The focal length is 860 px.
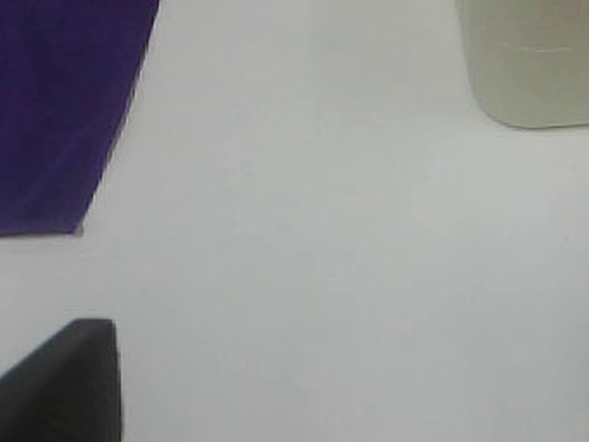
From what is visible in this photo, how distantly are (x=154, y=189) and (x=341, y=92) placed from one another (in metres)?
0.115

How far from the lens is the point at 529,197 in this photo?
16.63 inches

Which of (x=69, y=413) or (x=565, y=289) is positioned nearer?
(x=69, y=413)

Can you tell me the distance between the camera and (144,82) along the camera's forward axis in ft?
1.637

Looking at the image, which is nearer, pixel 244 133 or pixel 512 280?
pixel 512 280

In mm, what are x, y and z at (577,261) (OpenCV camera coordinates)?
(132, 19, 399)

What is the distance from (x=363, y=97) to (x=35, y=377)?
1.268 feet

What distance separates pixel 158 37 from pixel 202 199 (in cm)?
12.7

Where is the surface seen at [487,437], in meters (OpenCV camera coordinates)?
(0.079, 0.088, 0.358)

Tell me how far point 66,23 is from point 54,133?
0.083m

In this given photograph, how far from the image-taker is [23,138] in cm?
48.4

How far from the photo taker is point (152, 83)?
19.58 inches

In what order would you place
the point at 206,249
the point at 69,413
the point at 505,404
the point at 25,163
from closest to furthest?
1. the point at 69,413
2. the point at 505,404
3. the point at 206,249
4. the point at 25,163

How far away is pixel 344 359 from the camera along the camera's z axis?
38.7 cm

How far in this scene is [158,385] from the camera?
0.391 metres

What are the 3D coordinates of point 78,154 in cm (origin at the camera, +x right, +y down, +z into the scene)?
(-11.5, -3.6, 47.2)

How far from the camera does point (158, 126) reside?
479mm

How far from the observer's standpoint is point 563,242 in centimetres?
40.5

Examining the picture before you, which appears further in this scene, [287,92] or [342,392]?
[287,92]

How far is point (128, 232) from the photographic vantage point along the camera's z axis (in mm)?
441

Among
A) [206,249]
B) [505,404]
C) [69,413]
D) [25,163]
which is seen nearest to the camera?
[69,413]

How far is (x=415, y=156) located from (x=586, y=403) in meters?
0.150

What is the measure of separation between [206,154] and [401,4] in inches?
6.09
